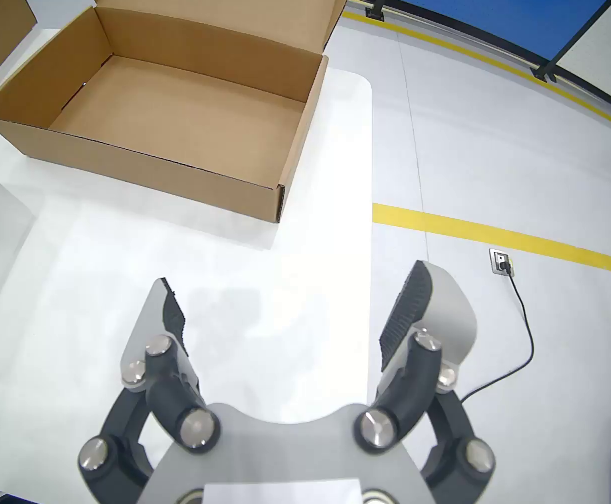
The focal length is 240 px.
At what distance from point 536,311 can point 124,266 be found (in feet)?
4.548

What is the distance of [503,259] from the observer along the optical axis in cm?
102.6

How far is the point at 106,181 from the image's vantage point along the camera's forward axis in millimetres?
255

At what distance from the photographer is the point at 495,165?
1.176m

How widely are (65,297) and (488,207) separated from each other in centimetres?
138.9

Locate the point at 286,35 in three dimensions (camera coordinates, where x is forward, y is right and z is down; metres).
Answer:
(0.281, -0.024, -0.263)

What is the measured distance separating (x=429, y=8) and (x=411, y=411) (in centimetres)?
193.5

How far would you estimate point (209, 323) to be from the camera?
8.89 inches

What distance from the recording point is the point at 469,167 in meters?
1.135

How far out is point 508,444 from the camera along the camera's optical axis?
0.783 meters

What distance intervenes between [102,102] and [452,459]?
1.484ft

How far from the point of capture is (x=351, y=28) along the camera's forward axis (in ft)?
4.039

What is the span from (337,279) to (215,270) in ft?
0.419

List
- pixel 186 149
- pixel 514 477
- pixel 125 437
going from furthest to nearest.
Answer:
pixel 514 477
pixel 186 149
pixel 125 437

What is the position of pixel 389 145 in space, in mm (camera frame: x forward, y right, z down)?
(1075, 366, -463)

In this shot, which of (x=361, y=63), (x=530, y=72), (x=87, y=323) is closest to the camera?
(x=87, y=323)

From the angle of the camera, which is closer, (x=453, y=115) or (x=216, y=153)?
(x=216, y=153)

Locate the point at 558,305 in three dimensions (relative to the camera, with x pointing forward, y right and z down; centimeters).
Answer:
(101.4, 110.4, 23.8)

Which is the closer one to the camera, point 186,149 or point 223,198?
point 223,198

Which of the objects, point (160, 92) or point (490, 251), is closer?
point (160, 92)

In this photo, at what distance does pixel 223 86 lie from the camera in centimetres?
32.9

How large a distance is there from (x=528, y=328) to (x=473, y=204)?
1.811ft

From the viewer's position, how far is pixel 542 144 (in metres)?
1.316
